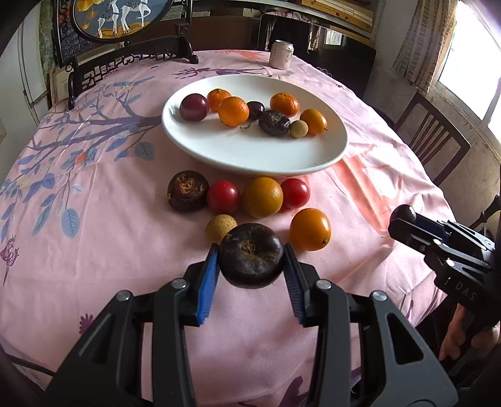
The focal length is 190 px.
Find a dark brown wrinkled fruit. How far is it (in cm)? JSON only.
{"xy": [251, 255], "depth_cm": 10.6}
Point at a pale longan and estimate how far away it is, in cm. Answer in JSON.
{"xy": [220, 225], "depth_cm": 14.5}
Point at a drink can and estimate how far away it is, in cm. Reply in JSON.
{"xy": [282, 54], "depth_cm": 43.4}
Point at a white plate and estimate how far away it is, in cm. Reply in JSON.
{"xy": [250, 157], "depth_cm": 21.6}
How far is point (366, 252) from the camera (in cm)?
16.7
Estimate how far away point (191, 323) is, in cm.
6.2
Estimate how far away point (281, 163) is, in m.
0.216
